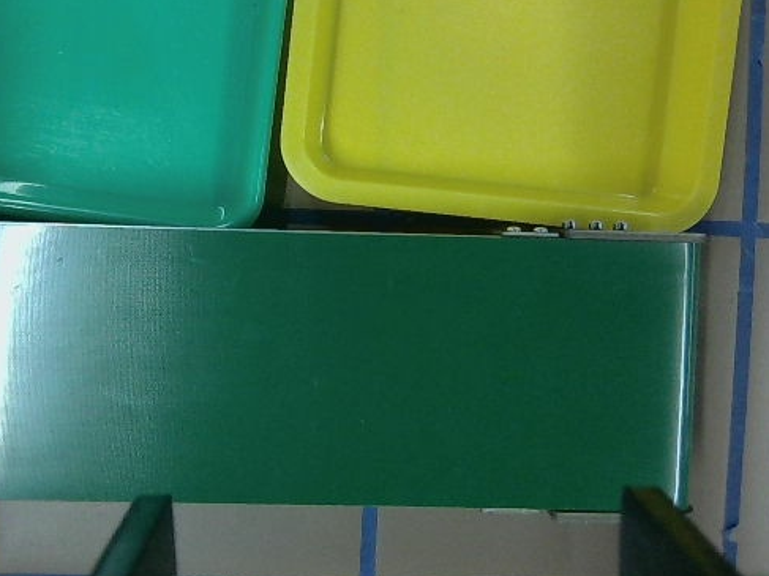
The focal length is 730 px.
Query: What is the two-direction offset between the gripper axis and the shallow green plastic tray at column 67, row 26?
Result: Left: 18.0 centimeters, up: 15.8 centimeters.
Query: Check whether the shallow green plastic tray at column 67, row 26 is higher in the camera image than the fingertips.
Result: Yes.
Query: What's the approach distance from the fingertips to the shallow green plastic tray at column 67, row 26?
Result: 31.0 centimeters.
